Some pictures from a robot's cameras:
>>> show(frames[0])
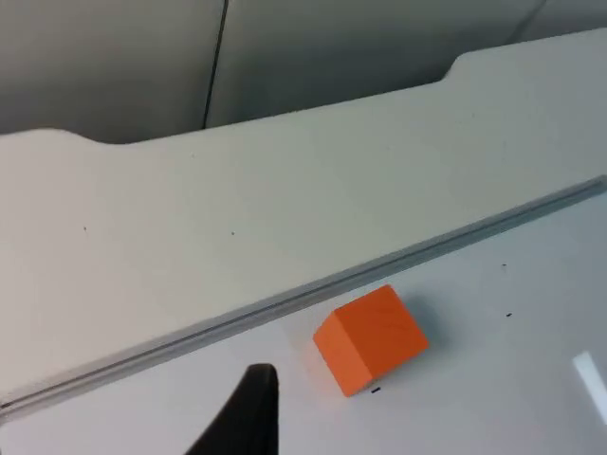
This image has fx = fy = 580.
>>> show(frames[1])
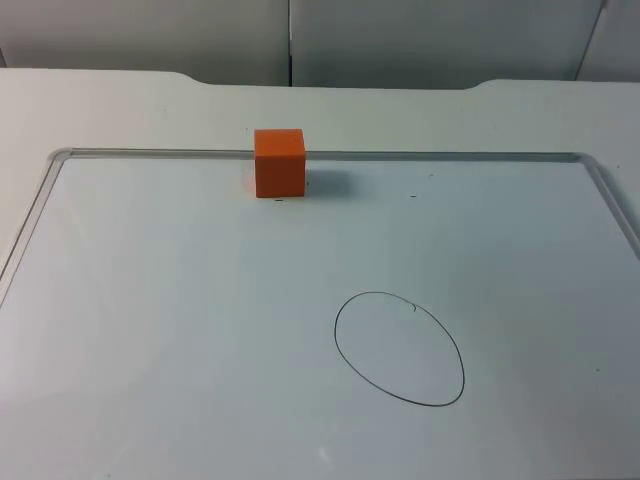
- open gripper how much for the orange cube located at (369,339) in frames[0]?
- 2.7 inches
